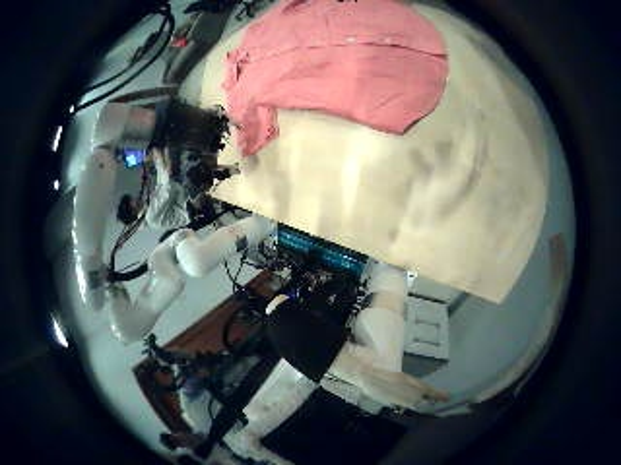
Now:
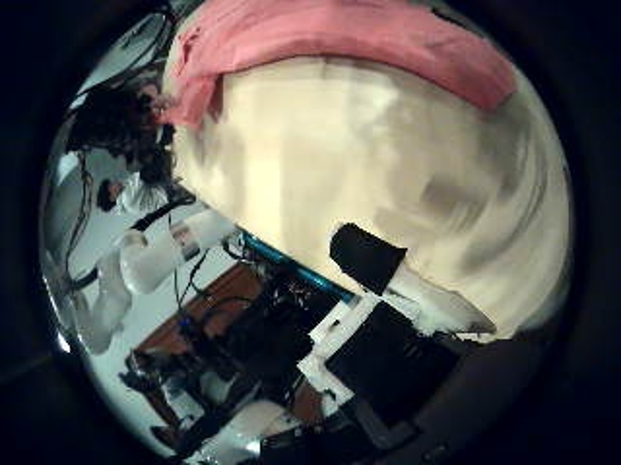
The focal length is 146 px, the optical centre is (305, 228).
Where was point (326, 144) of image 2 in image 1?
[342, 170]
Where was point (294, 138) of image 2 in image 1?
[325, 168]
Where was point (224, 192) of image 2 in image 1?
[269, 204]
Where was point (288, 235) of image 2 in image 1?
[320, 223]
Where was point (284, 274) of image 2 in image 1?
[312, 260]
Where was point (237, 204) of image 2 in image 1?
[283, 208]
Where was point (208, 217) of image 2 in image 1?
[253, 221]
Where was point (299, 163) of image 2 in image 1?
[329, 180]
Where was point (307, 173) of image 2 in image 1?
[333, 185]
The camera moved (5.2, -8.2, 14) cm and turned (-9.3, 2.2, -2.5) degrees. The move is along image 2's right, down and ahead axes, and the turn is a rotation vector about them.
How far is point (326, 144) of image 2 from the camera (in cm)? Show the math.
In image 1: (342, 170)
Lens distortion: too large to triangulate
Depth ≈ 12.5 cm
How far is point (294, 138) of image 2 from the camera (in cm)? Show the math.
In image 1: (325, 168)
Lens distortion: too large to triangulate
Depth ≈ 13.9 cm
